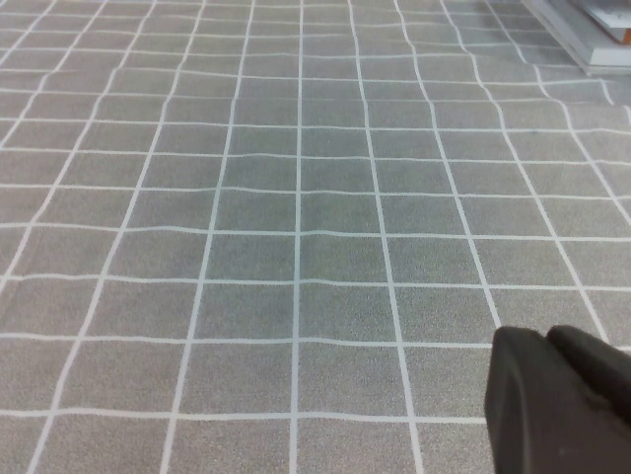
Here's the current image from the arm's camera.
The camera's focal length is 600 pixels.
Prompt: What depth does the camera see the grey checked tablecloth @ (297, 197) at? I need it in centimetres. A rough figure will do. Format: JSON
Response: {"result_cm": 35}

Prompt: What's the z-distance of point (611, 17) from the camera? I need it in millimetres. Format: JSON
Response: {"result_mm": 454}

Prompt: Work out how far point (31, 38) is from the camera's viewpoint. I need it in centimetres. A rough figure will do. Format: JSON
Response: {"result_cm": 52}

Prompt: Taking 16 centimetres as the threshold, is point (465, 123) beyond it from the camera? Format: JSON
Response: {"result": true}

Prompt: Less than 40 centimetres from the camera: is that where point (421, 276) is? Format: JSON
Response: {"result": true}

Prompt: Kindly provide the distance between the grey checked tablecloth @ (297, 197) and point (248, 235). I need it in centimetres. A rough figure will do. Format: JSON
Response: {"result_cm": 4}

